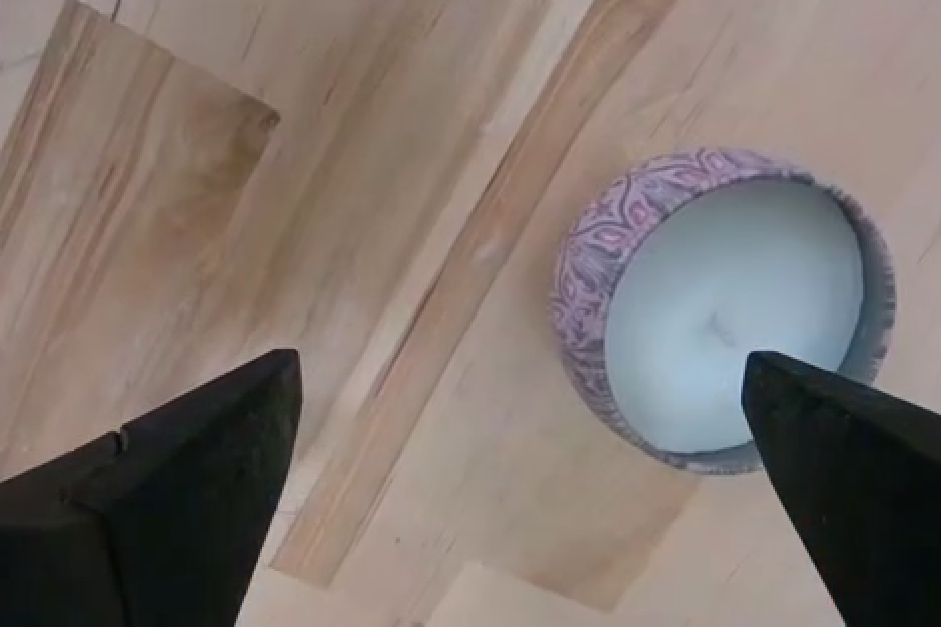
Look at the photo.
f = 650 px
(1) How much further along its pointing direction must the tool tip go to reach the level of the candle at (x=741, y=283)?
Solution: Roughly 0.017 m.
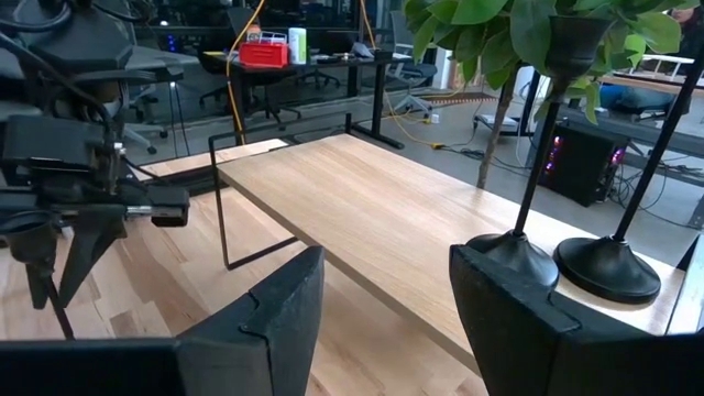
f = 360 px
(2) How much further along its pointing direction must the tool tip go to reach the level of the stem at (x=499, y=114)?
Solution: Roughly 0.259 m.
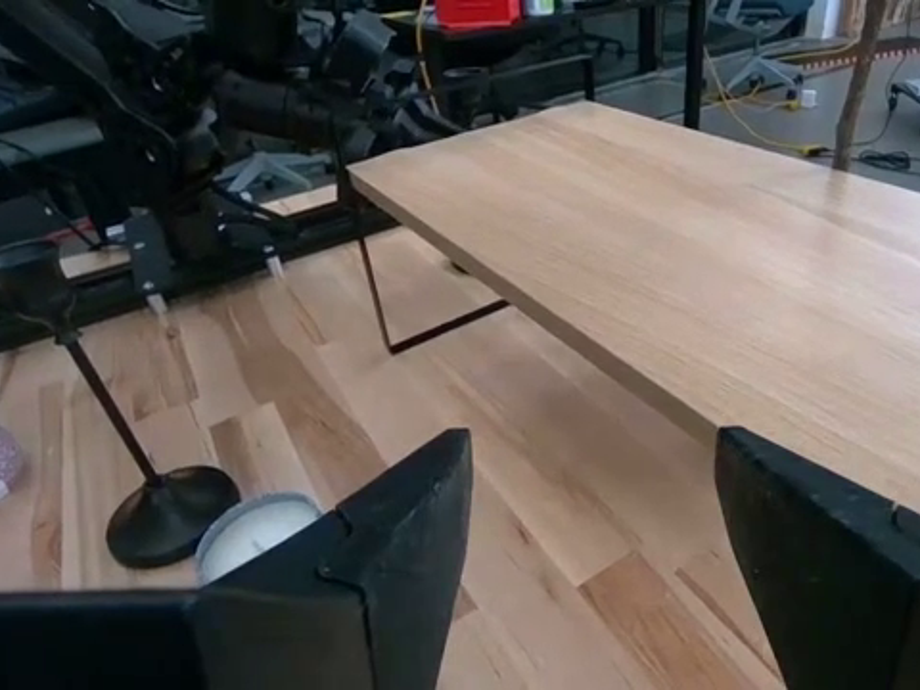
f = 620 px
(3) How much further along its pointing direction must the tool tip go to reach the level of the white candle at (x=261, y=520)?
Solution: Roughly 0.167 m.
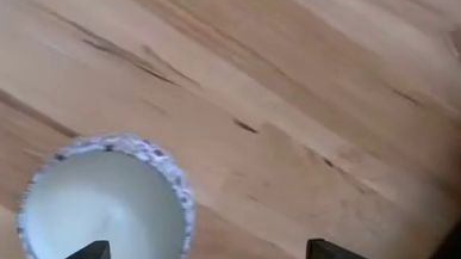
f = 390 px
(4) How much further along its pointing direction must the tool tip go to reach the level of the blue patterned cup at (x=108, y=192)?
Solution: Roughly 0.026 m.
